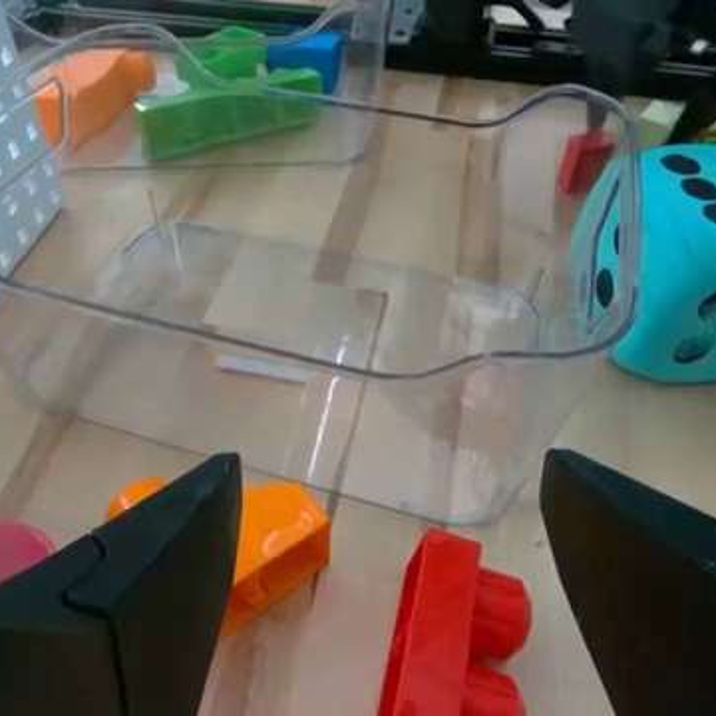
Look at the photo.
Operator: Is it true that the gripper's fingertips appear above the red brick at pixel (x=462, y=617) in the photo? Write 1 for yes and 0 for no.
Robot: 1
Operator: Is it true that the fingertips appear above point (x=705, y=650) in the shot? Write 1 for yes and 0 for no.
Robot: 1
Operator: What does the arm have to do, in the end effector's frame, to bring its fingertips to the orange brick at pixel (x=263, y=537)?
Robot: left by 3.4 cm; down by 6.9 cm; forward by 8.1 cm
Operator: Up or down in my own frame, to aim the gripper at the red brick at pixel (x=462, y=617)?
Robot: down
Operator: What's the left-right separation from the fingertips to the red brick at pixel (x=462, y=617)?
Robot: right by 2.7 cm
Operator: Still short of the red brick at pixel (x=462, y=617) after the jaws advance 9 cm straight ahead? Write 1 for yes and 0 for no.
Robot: 0
